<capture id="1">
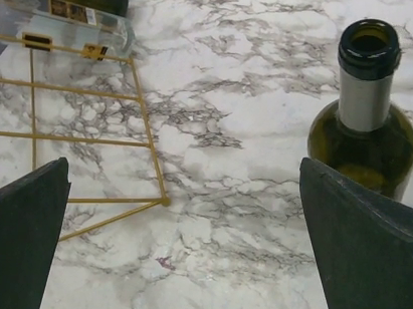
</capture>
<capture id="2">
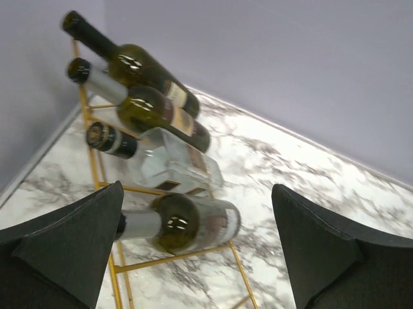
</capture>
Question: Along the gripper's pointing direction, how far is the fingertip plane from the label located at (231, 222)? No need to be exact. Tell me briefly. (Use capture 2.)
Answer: About 4 inches along the axis.

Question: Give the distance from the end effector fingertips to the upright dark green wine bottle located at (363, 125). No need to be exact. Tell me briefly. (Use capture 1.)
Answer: About 5 inches straight-line.

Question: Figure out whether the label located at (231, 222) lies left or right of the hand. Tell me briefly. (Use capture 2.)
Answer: Confirmed: right.

